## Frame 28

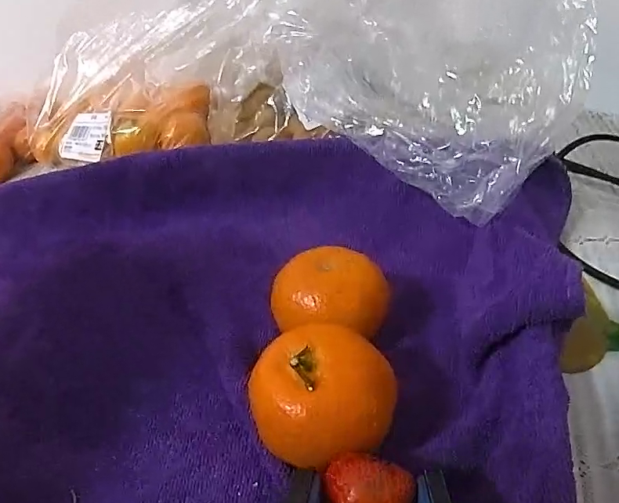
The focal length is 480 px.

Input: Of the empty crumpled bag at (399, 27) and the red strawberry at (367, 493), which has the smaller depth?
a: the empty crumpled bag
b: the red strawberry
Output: b
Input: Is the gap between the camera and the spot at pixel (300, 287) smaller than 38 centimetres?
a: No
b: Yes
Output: b
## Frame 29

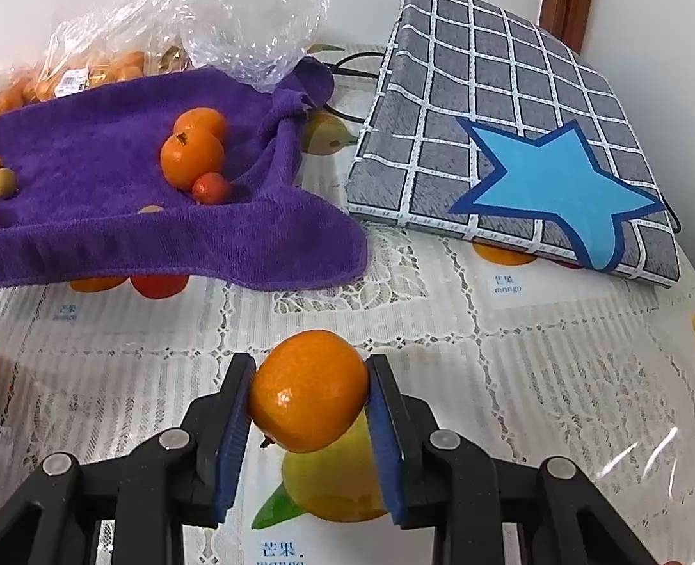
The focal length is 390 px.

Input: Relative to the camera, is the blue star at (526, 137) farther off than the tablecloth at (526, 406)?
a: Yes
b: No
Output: a
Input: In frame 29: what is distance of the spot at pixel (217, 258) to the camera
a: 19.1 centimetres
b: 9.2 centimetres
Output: a
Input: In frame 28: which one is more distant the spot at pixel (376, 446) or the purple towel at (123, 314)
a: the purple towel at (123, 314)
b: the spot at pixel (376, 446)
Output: a
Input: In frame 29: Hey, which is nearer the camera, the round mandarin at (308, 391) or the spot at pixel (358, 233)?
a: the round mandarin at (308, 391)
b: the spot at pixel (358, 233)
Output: a
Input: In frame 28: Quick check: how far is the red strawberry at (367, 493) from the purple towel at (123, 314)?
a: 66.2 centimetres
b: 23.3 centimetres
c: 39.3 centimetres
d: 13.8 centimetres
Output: d
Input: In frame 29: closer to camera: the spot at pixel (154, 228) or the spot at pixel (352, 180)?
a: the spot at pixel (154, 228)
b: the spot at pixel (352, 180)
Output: a
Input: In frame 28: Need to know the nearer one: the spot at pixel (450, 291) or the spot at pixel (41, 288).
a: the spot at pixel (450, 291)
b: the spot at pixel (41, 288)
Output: a
